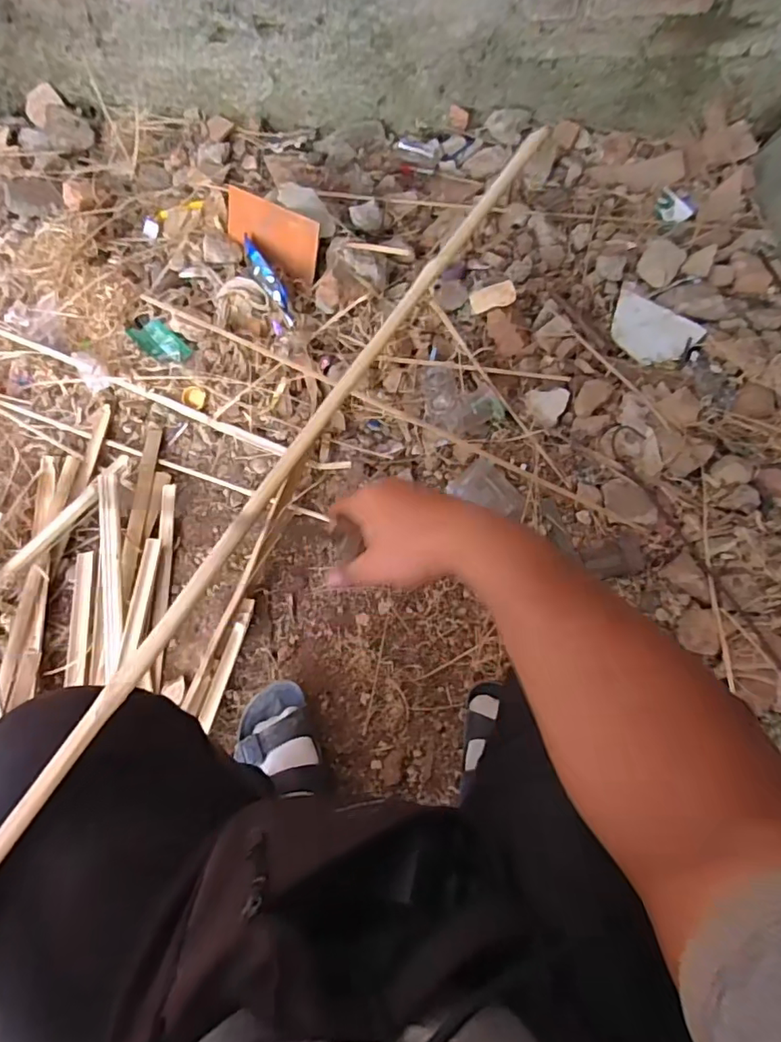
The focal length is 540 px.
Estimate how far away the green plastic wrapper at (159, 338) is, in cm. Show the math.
Opposite edges: (136, 324), (184, 363)
True size ≈ 10.8 cm
Size in pixels = sqrt((184 - 136)^2 + (363 - 324)^2) = 62 px
Depth = focal length * true size / size in pixels = 540 * 10.8 / 62 = 94.1 cm
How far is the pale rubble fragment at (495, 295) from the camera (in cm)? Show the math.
Opposite edges: (469, 305), (516, 290)
True size ≈ 8.4 cm
Size in pixels = sqrt((516 - 469)^2 + (305 - 290)^2) = 49 px
Depth = focal length * true size / size in pixels = 540 * 8.4 / 49 = 92.6 cm
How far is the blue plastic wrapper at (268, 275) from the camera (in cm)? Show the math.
Opposite edges: (243, 242), (294, 321)
True size ≈ 16.3 cm
Size in pixels = sqrt((294 - 243)^2 + (321 - 242)^2) = 94 px
Depth = focal length * true size / size in pixels = 540 * 16.3 / 94 = 93.6 cm
